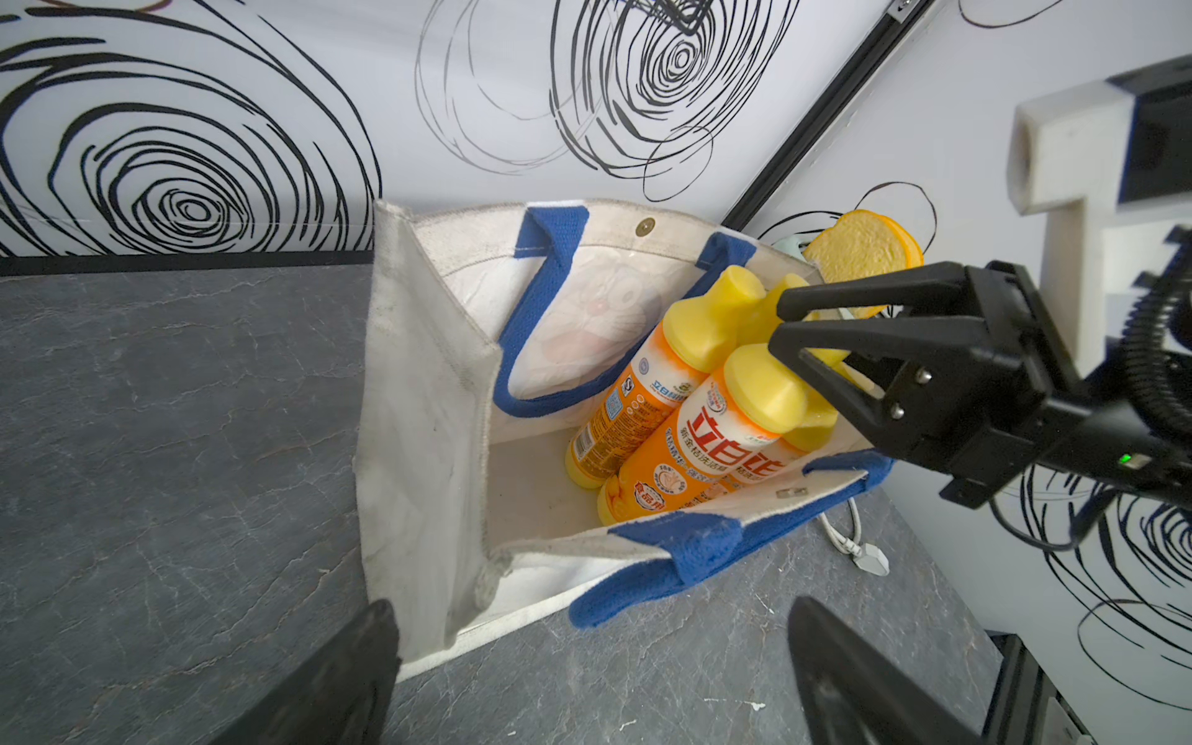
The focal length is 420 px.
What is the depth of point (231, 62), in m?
0.304
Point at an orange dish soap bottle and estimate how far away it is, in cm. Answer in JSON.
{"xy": [689, 345], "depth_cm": 26.8}
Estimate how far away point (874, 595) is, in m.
0.508
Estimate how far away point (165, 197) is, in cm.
34.3
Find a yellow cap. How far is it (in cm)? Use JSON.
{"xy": [767, 392], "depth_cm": 22.9}
